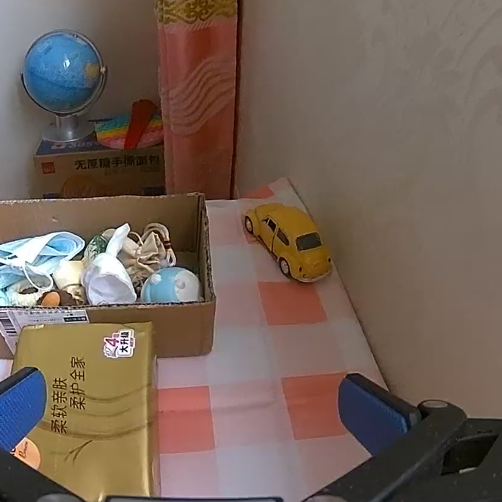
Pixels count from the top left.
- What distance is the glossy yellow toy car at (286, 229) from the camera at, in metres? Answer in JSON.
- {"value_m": 0.426}
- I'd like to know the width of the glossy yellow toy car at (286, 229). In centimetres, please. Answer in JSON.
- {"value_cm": 5.0}
